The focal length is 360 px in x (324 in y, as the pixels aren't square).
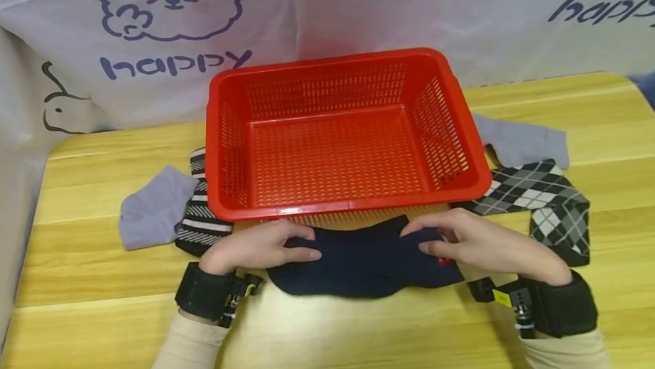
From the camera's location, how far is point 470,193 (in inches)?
17.95

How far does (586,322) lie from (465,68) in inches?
16.66

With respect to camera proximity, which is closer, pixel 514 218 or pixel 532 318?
pixel 532 318

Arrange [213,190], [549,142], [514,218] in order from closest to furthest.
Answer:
[213,190], [514,218], [549,142]

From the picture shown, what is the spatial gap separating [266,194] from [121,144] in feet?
0.955

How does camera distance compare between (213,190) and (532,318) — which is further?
(213,190)

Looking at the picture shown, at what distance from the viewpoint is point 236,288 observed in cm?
40.9

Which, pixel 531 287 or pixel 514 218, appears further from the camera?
pixel 514 218

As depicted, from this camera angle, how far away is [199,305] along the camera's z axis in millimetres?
365

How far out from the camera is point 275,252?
41.2 centimetres

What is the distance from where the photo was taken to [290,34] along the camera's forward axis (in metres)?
0.483

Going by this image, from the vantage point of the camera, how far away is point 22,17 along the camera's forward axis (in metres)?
0.361

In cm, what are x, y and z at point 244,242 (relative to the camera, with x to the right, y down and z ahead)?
(-9.5, 7.2, 39.5)

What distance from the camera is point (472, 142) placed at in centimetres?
48.1

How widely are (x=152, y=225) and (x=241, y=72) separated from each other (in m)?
0.291

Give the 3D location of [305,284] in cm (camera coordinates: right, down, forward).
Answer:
(-3.1, 15.0, 48.5)

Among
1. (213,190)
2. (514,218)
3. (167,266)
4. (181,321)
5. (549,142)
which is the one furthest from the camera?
(549,142)

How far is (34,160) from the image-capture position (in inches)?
21.72

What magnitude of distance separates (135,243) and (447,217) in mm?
430

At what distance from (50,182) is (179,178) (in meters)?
0.223

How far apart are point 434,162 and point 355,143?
0.128m

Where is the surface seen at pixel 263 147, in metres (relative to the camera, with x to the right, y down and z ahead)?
(-0.108, -0.070, 0.594)

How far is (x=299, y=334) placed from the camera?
467 mm
